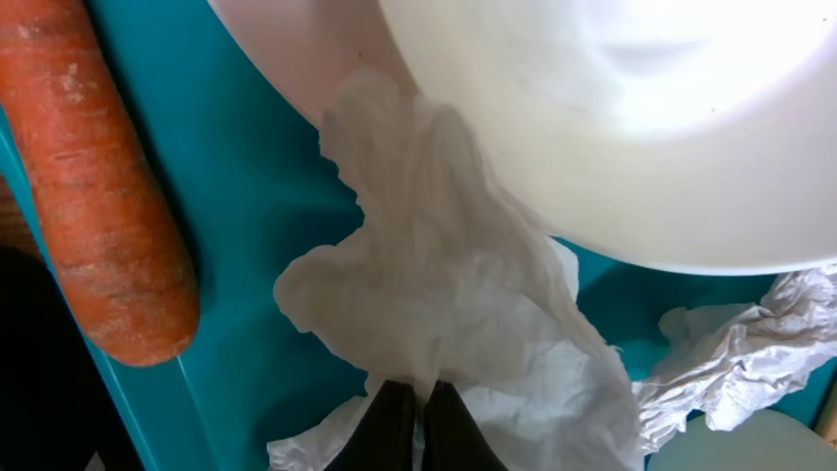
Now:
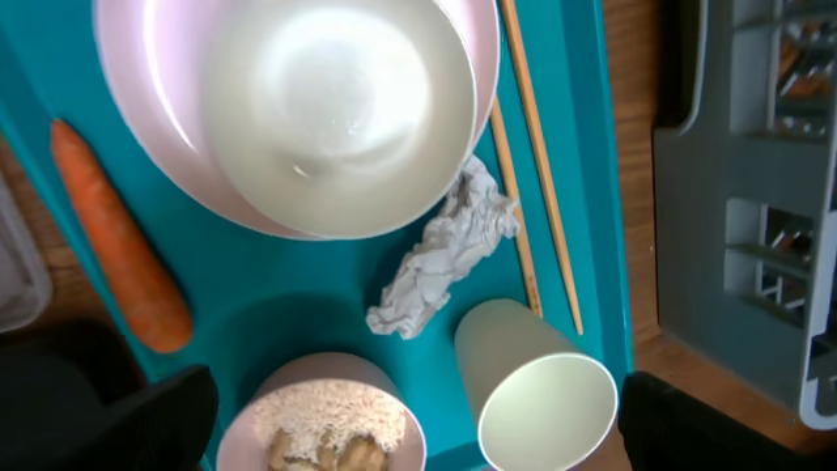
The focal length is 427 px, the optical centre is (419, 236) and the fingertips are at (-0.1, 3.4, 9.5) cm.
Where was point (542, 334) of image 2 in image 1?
out of view
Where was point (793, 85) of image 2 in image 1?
out of view
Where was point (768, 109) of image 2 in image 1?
out of view
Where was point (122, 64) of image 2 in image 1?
out of view
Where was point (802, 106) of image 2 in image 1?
out of view
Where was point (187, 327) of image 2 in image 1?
[184, 325]
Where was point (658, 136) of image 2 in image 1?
out of view
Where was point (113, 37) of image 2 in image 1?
out of view
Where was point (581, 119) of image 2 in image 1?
out of view
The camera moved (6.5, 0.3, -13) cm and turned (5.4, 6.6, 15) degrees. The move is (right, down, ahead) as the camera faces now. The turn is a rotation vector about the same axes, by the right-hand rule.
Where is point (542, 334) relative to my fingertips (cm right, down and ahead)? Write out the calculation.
Same point in image 1: out of view, so can't triangulate
Depth by eye ~ 22.5 cm
Right of the camera = (x - centre x) * depth / focal length = (542 - 419) * 22.5 / 427 = 6.5 cm
Down from the camera = (y - centre y) * depth / focal length = (334 - 236) * 22.5 / 427 = 5.2 cm
Offset = (right, down, depth) - fingertips = (6.5, 5.2, 22.5) - (-0.1, 3.4, 9.5) = (6.6, 1.8, 13.0) cm
Would the fingertips close on that exact spot? no
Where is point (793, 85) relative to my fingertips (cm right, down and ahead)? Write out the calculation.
Same point in image 1: out of view, so can't triangulate
Depth by eye ~ 18.7 cm
Right of the camera ~ 16.6 cm
Down from the camera ~ -6.7 cm
Offset = (right, down, depth) - fingertips = (16.6, -6.7, 18.7) - (-0.1, 3.4, 9.5) = (16.7, -10.1, 9.2) cm
Would the fingertips close on that exact spot? no
